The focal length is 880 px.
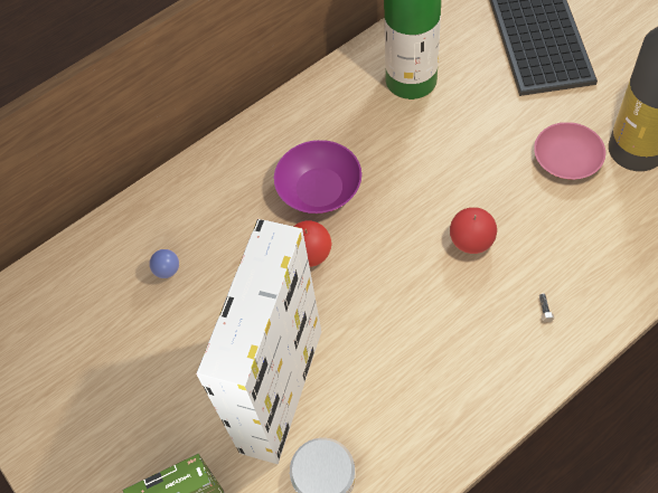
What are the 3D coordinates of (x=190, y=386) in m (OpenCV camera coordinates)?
(-0.196, 0.198, 1.245)

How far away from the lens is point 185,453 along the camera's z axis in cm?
119.8

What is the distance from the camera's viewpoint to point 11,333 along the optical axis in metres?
1.306

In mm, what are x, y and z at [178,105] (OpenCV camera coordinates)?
(-244, -228, 1414)

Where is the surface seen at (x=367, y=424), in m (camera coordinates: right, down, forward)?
(0.053, 0.242, 1.200)

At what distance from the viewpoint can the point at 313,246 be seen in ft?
4.189

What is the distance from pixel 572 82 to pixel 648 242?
0.310 meters

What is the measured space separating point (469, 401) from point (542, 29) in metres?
0.683

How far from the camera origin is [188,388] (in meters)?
1.244

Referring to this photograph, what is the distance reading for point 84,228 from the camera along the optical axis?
1389mm

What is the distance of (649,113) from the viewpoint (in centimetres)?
125.1

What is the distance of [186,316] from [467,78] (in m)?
0.621

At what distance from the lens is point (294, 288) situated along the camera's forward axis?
104.9cm

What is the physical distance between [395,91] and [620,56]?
39.0 cm

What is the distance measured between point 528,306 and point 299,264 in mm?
400

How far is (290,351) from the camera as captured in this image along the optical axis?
1.101 meters

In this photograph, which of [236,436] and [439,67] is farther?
[439,67]

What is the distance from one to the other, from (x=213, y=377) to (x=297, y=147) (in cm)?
55.3

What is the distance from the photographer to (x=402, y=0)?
1.280 m
